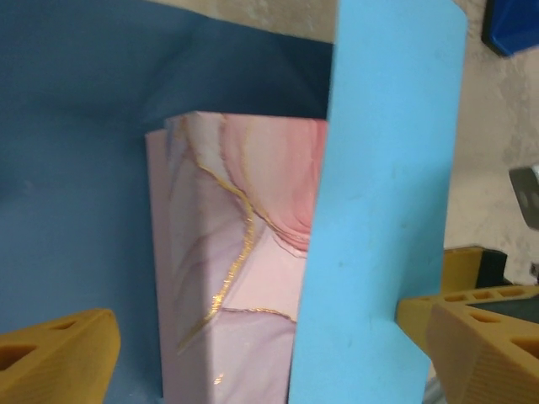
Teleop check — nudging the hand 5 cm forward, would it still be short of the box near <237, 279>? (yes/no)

No

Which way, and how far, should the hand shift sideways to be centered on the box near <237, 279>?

1.1 cm left

